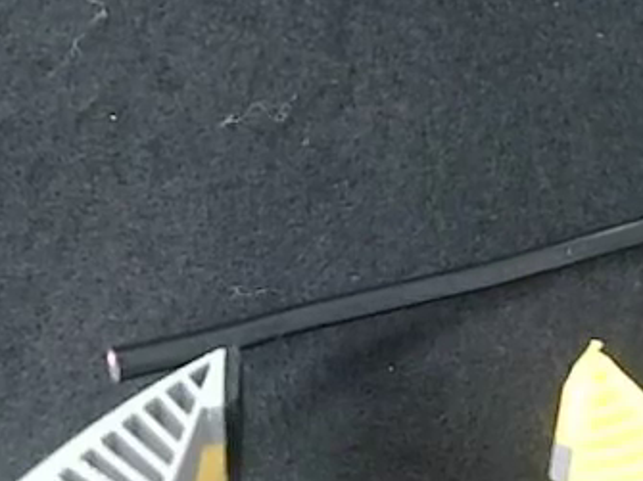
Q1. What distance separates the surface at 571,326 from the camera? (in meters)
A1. 0.168 m.

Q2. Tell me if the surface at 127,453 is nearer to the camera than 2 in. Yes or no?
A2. No.

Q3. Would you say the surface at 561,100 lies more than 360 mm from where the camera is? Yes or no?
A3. No.

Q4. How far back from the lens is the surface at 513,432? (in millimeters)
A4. 163 mm.

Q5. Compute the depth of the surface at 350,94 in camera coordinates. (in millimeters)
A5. 177 mm.

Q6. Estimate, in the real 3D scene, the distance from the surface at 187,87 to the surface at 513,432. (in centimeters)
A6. 9.2 cm.

